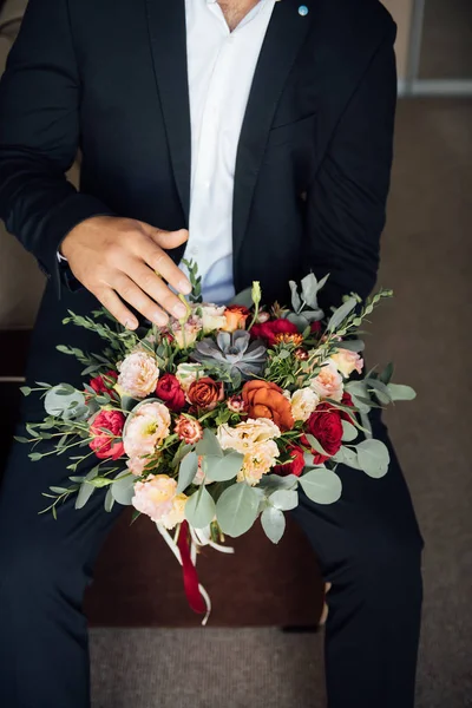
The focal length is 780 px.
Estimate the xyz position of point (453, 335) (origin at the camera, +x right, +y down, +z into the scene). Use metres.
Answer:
(0.69, -0.06, 2.48)

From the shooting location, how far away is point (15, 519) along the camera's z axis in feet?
4.17

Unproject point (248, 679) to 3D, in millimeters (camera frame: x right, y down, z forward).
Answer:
(26, 680, 1626)

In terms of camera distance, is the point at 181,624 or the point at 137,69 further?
the point at 181,624

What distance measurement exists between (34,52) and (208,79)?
0.31 metres

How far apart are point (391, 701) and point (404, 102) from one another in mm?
2909

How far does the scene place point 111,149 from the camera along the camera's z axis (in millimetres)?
1433

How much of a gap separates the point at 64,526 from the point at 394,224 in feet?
6.48

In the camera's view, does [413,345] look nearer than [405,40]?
Yes

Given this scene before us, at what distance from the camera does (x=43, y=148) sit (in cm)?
143

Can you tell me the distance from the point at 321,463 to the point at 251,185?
568mm

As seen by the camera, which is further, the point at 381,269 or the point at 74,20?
the point at 381,269

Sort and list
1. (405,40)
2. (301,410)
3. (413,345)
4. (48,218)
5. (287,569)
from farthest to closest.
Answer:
(405,40) > (413,345) > (287,569) > (48,218) > (301,410)

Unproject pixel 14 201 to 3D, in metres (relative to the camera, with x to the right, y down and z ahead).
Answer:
(-0.38, -0.26, 1.33)

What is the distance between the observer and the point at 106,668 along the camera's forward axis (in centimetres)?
164

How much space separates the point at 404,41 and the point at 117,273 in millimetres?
2953

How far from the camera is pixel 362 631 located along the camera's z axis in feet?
4.30

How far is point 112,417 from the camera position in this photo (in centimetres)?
107

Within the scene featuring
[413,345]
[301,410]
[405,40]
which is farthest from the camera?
[405,40]

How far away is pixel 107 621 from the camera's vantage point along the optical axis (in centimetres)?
166

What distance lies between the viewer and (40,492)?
1.29 metres

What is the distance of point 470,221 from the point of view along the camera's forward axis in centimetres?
289

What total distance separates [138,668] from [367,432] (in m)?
0.84
